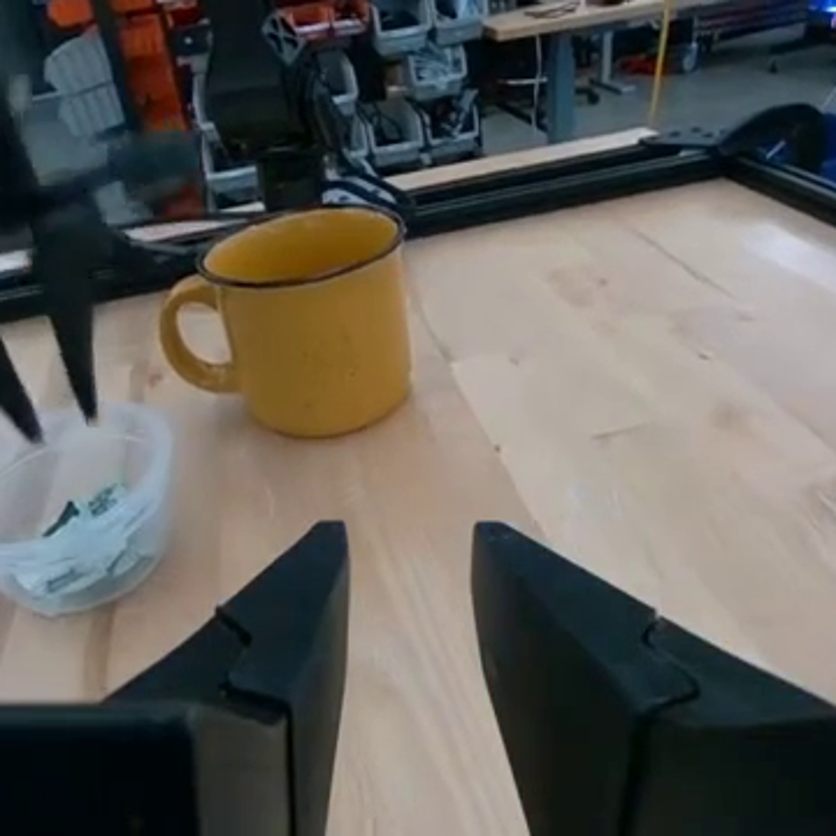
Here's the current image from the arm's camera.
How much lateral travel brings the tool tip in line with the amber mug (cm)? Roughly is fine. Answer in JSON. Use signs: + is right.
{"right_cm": -2}
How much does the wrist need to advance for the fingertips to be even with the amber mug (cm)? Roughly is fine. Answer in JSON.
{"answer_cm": 26}
